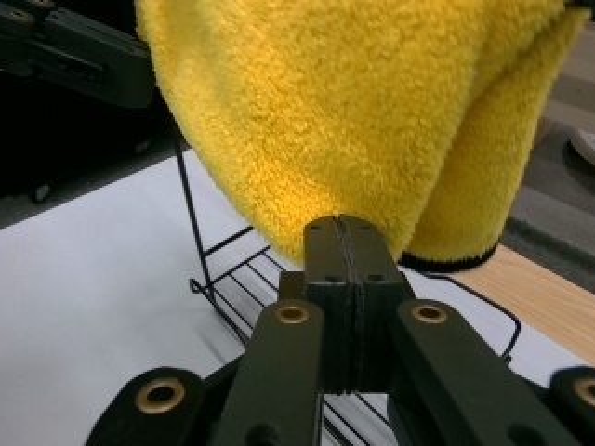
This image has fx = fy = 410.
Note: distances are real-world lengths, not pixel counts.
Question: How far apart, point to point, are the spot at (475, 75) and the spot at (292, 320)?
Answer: Approximately 78 mm

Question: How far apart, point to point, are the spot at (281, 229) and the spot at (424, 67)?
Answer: Approximately 59 mm

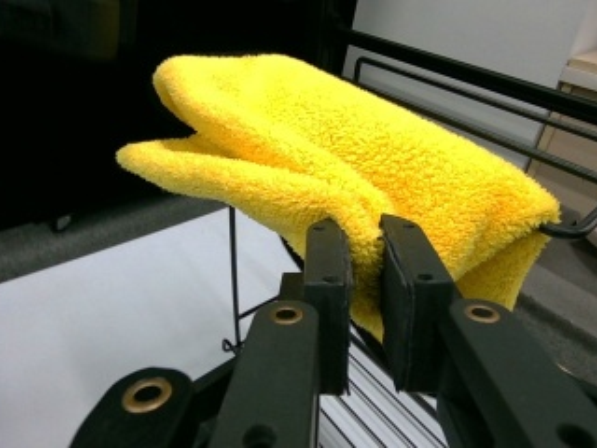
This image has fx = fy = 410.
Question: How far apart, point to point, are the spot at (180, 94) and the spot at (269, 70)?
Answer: Approximately 38 mm

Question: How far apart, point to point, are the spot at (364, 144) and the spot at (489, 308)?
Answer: Approximately 71 mm

